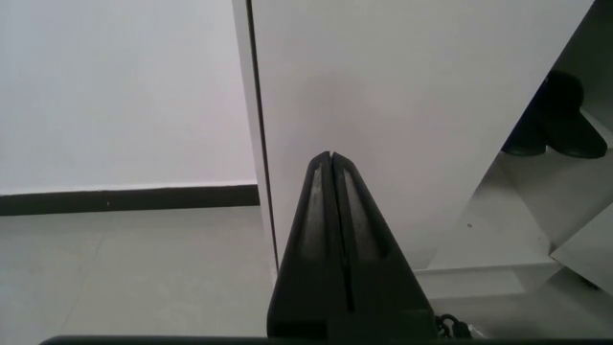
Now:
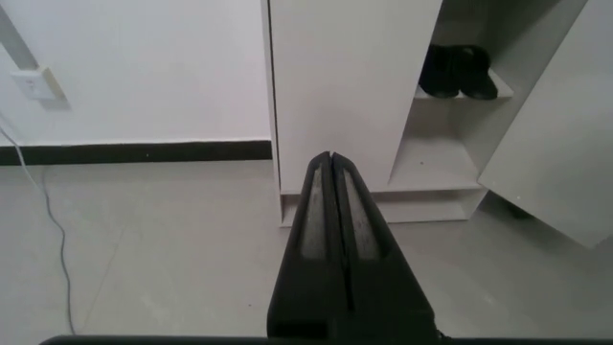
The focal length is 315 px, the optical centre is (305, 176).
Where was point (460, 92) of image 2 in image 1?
[547, 148]
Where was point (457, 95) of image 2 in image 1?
[543, 153]
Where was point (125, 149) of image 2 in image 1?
[78, 197]
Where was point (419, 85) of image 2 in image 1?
hidden
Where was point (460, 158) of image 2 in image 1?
[521, 218]
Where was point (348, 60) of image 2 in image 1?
[390, 120]
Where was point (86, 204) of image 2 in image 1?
[23, 274]
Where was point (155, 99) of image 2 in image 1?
[109, 138]
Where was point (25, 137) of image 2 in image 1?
out of view
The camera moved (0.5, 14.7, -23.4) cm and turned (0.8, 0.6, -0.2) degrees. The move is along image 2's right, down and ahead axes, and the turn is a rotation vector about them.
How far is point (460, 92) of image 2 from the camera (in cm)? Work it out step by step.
In image 1: (547, 148)
Lens distortion: small
Corrected for the turn = (547, 148) rotated by (-0.8, -0.6, 0.2) degrees = (542, 153)
Parallax in x = 542 - 460 = 82 px
Pixels from centre = 542 - 305 = 237 px
Depth = (focal length * move right - pixels from centre * move ahead) / parallax = (315 * 0.5 - 237 * (-23.4)) / 82 = (157.5 - (-5545.8)) / 82 = 5703.3 / 82 = 69.6 cm
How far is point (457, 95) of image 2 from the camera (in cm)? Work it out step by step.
In image 1: (543, 153)
Lens distortion: small
Corrected for the turn = (543, 153) rotated by (-0.8, -0.6, 0.2) degrees = (538, 158)
Parallax in x = 538 - 457 = 81 px
Pixels from centre = 538 - 305 = 233 px
Depth = (focal length * move right - pixels from centre * move ahead) / parallax = (315 * 0.5 - 233 * (-23.4)) / 81 = (157.5 - (-5452.2)) / 81 = 5609.7 / 81 = 69.3 cm
